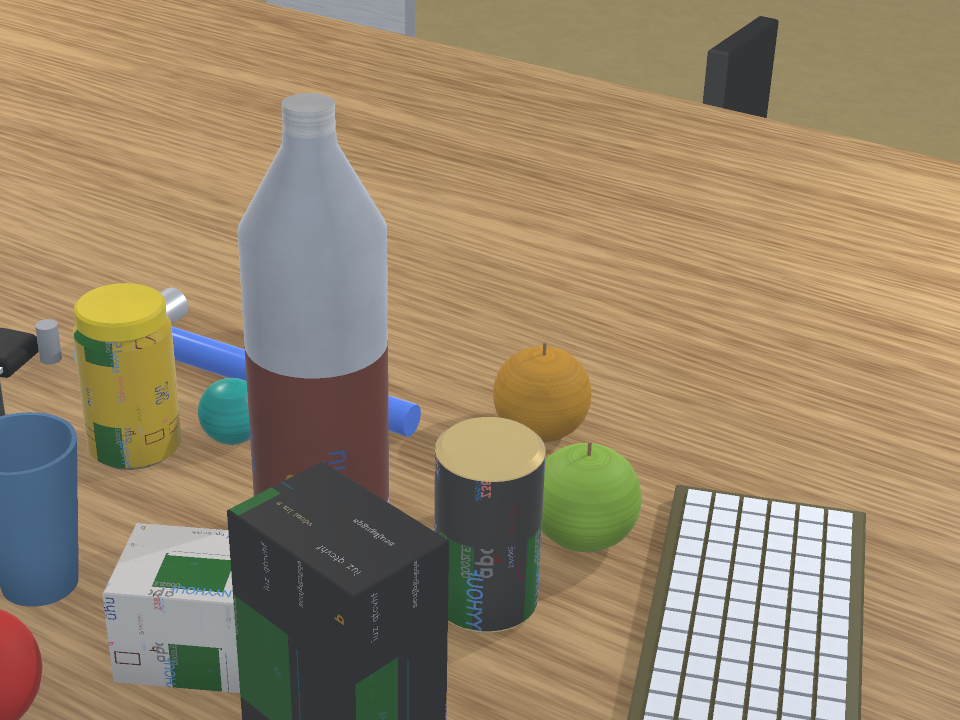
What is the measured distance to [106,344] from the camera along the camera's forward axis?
1055 millimetres

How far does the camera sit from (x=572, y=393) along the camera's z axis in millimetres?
1118

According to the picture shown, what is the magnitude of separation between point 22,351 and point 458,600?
46.0 cm

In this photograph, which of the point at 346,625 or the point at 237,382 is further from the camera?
the point at 237,382

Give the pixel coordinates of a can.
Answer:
(490, 520)

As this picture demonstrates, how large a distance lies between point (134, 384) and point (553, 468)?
0.294m

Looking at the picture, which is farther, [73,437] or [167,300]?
[167,300]

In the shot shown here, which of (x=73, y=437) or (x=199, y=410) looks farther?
(x=199, y=410)

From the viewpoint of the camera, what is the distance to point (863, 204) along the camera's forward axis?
1527 mm

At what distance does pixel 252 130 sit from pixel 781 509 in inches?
32.20

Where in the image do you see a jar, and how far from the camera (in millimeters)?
[127,376], 1064 millimeters

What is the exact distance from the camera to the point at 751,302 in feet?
4.420

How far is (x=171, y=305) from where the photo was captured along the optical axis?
4.182 ft

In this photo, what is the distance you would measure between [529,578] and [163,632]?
0.726 ft

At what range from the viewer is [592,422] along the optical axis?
3.862 ft

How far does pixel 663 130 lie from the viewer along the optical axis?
167.8cm

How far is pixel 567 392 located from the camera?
1116 millimetres

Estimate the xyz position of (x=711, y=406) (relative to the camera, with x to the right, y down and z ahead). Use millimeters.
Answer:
(178, 36, 1201)

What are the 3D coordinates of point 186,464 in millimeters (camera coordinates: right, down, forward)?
(-210, 75, 1117)
